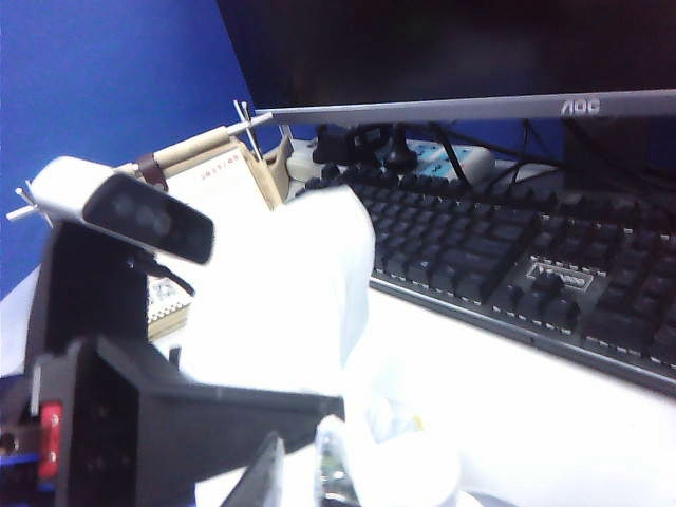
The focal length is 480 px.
[request] Estimate how far the keyboard located at [566, 274] sits to the left or right of the gripper tips. I need it in meters.
[reply] Probably 0.160 m right.
[request] What's the depth to the keyboard located at [566, 274], in meters?
[reply] That's 0.336 m.
